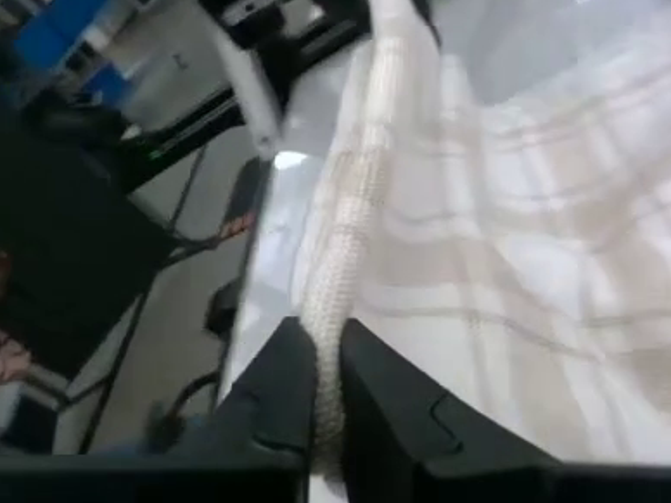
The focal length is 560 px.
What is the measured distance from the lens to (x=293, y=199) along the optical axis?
0.405m

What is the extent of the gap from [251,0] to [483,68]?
0.148 m

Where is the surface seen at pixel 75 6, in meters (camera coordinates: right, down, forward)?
(-1.417, -1.338, 2.892)

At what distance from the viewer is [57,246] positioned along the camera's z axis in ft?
6.176

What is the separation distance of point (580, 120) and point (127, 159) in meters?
0.501

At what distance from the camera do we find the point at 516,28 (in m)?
0.359

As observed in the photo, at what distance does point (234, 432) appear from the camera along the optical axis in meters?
0.062

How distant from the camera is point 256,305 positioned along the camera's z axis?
0.353 m

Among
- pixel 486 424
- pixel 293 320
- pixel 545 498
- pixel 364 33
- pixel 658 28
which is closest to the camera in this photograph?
pixel 545 498

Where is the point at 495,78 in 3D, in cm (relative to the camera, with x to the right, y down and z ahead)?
(9.4, -10.3, 34.2)

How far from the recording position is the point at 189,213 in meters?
2.384

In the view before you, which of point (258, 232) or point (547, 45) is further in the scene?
point (258, 232)

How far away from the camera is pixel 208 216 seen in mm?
2236

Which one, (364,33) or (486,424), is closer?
(486,424)

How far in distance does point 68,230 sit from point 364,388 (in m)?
2.051

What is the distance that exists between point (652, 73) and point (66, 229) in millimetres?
1960

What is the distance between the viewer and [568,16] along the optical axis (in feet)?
1.093

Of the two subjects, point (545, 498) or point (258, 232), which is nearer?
point (545, 498)

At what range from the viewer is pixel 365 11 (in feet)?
0.903

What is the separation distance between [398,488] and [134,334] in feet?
6.927

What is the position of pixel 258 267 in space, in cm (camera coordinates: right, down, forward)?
(-5.3, 1.0, 37.8)

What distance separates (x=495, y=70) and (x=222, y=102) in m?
0.323

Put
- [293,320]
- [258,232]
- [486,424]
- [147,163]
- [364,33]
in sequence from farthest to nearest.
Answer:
[147,163]
[364,33]
[258,232]
[293,320]
[486,424]
